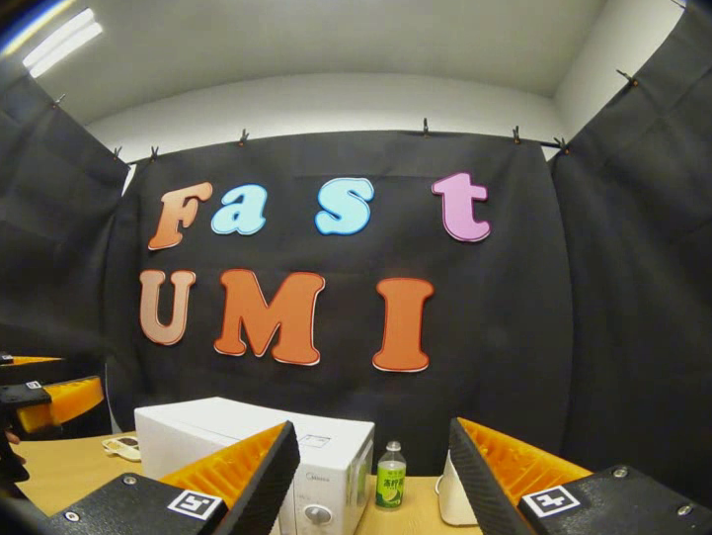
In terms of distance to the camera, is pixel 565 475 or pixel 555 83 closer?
pixel 565 475

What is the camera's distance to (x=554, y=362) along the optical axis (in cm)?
70.9

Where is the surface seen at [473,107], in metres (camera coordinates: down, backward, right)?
(-1.254, -1.767, 0.775)

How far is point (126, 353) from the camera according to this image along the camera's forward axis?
0.958 m

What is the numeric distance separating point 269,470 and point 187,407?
60.3 centimetres

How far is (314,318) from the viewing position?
2.869 ft

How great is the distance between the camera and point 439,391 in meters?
0.764

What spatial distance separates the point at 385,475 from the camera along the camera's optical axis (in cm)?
51.3

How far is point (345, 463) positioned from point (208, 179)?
1.219 meters

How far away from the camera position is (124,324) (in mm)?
993

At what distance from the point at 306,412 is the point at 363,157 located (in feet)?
3.162

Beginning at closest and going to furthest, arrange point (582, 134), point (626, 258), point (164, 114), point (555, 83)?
point (626, 258) → point (582, 134) → point (555, 83) → point (164, 114)

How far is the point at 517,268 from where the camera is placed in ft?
2.737

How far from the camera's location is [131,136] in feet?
6.469

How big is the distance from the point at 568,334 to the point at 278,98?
7.573ft

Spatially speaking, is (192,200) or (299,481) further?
(192,200)

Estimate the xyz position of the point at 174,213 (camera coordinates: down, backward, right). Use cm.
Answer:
(-25.8, -110.2, -73.9)

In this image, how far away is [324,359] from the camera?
32.98 inches

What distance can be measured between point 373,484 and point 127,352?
1.053m

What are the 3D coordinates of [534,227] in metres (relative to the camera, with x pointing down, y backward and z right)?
(-0.147, -0.858, 0.554)

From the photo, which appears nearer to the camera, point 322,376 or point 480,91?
point 322,376

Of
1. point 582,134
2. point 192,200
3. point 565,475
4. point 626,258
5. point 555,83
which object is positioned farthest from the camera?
point 555,83

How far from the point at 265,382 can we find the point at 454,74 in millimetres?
2451
